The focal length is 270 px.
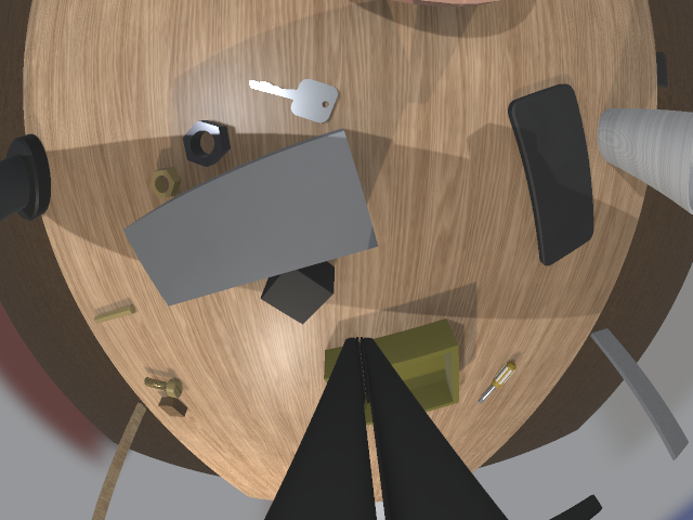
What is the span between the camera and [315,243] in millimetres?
121

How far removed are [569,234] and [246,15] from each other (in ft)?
0.947

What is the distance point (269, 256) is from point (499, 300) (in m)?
0.202

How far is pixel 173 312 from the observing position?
214mm

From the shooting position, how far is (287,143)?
5.99 inches

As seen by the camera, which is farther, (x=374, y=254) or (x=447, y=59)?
(x=374, y=254)

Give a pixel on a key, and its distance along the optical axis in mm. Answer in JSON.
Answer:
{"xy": [304, 98], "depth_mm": 136}

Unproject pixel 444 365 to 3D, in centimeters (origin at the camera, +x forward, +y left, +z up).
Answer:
(25.1, -10.0, -10.8)

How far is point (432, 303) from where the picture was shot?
21.4 centimetres

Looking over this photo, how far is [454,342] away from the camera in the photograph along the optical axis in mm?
197

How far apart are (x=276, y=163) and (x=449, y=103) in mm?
115

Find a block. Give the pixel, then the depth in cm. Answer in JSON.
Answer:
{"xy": [257, 221], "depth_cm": 11.5}

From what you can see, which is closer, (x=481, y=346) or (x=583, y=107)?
(x=583, y=107)

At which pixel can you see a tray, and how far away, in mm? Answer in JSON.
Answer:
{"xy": [422, 373], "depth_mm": 255}

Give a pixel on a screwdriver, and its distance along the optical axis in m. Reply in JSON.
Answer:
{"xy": [500, 378], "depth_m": 0.262}

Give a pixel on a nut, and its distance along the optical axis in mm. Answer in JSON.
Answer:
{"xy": [195, 143], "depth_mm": 141}

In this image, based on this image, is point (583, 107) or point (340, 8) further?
point (583, 107)

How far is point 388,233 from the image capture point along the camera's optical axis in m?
0.183

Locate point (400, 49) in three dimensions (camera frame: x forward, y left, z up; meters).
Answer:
(0.125, -0.032, 0.124)

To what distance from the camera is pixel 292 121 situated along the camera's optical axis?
0.478 feet

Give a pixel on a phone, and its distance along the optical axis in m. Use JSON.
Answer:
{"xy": [554, 169], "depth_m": 0.151}

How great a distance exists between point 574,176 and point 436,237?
12.9 centimetres

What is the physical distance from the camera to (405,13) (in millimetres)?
112
